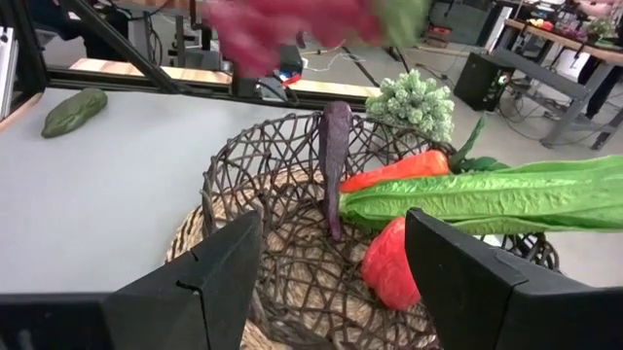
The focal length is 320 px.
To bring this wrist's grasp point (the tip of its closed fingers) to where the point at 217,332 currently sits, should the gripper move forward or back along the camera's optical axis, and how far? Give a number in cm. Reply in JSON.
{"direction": "back", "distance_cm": 4.2}

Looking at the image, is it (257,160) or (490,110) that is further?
(490,110)

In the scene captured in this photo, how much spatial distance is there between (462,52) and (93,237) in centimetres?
524.7

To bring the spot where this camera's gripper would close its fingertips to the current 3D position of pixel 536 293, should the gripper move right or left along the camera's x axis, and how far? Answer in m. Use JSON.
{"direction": "right", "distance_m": 0.030}

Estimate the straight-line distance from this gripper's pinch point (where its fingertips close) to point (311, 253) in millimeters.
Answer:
255

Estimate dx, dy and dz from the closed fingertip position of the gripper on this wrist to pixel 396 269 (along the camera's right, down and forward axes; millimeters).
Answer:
(65, 65, 163)

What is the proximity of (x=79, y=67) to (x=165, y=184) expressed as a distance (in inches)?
16.27

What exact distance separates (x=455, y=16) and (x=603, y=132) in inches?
100.93

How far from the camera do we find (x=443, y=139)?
491 millimetres

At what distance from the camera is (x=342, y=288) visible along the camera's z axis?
32.4 cm

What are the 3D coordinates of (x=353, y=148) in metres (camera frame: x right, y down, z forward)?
(0.061, -0.034, 0.433)

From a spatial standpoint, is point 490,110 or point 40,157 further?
point 490,110

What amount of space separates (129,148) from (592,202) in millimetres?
531

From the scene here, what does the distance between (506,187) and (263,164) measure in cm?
24.7

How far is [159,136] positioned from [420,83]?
0.42 metres

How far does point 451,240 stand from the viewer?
7.9 cm

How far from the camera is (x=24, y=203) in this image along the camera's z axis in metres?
0.35

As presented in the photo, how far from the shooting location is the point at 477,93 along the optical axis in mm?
3163

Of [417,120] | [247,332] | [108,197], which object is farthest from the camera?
[417,120]

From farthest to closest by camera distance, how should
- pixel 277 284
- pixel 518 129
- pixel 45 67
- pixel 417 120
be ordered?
pixel 518 129, pixel 45 67, pixel 417 120, pixel 277 284

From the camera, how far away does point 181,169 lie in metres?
0.44

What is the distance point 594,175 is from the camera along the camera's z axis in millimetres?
259

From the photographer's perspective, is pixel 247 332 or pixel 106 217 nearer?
pixel 247 332

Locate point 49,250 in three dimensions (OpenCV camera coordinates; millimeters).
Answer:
(-258, 77, 309)

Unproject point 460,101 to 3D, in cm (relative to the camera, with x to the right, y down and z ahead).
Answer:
(159.5, -75.0, 330.9)

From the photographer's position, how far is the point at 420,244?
0.09 meters

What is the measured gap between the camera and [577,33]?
103.97 inches
